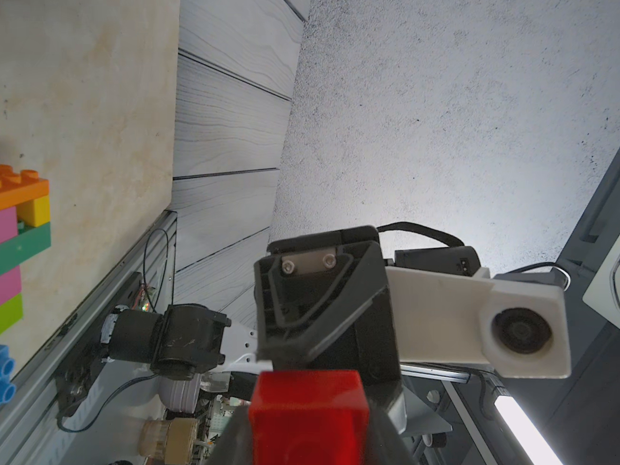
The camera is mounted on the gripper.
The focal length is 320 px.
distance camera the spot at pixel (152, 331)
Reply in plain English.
The image puts the spot at pixel (152, 331) at a depth of 405 mm.

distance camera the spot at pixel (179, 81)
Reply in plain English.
The image puts the spot at pixel (179, 81) at a depth of 583 mm.

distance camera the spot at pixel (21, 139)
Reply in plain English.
The image puts the spot at pixel (21, 139) at a depth of 229 mm.

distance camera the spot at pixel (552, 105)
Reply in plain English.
The image puts the spot at pixel (552, 105) at a depth of 691 mm.

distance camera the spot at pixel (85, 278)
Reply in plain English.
The image puts the spot at pixel (85, 278) at a depth of 361 mm.

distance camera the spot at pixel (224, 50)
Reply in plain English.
The image puts the spot at pixel (224, 50) at a depth of 585 mm.

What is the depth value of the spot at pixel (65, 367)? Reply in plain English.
From the viewpoint of this photo, the spot at pixel (65, 367) is 326 mm away.

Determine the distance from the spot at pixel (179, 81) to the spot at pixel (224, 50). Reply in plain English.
The real-world distance between the spot at pixel (179, 81) and the spot at pixel (224, 50) is approximately 99 mm.

